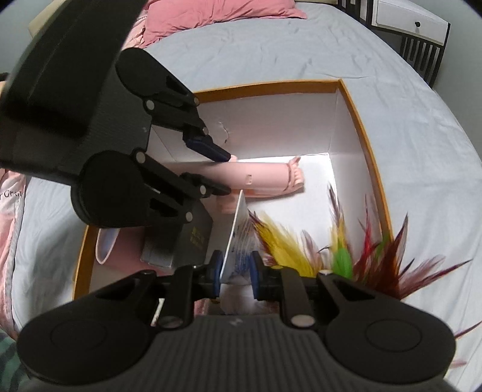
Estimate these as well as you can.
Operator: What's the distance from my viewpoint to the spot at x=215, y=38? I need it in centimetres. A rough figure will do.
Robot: Around 58 cm.
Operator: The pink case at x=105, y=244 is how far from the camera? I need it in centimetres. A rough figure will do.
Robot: The depth is 16 cm.
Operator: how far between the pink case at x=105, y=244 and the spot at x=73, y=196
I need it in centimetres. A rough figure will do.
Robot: That's roughly 9 cm.
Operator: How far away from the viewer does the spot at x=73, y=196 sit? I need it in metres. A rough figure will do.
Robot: The camera is 0.09 m from the spot at x=73, y=196.
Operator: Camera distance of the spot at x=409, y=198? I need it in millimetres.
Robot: Around 239 mm.
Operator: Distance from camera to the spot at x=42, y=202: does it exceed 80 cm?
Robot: no
